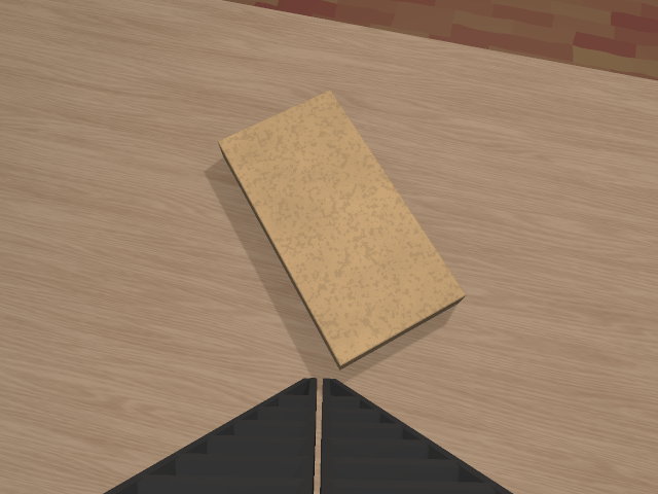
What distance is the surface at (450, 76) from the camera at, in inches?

About 20.3 inches.

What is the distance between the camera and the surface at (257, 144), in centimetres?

About 45.7 centimetres.

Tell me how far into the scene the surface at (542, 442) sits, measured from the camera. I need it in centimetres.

About 39.8 centimetres.

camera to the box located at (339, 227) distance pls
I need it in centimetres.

About 42.9 centimetres.

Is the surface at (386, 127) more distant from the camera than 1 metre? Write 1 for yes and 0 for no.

0

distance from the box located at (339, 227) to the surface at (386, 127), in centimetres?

About 12.8 centimetres.

